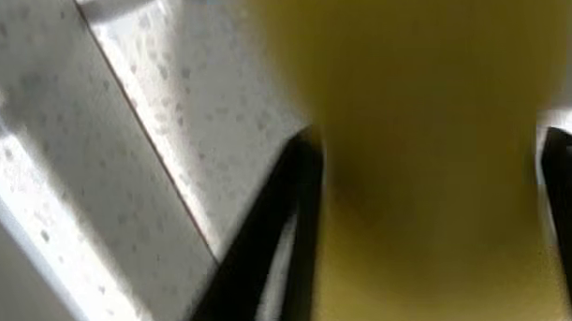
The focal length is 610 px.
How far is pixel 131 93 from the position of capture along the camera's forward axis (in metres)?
0.184

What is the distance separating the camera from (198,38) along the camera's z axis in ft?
0.555

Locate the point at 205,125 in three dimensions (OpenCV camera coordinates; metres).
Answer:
(-0.023, -0.010, 0.184)

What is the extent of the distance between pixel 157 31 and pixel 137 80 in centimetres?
1.8

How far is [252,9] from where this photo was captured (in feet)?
0.513

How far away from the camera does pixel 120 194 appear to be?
0.573 ft

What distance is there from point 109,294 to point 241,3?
3.35 inches

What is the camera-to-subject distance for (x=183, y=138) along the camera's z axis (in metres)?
0.189

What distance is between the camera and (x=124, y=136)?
0.594 feet

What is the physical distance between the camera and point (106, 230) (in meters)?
0.168

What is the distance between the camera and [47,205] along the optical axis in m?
0.157

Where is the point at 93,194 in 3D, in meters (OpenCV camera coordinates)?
(-0.048, 0.009, 0.166)

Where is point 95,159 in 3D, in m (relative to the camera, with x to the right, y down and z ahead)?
(-0.048, 0.000, 0.168)

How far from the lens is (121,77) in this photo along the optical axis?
181mm
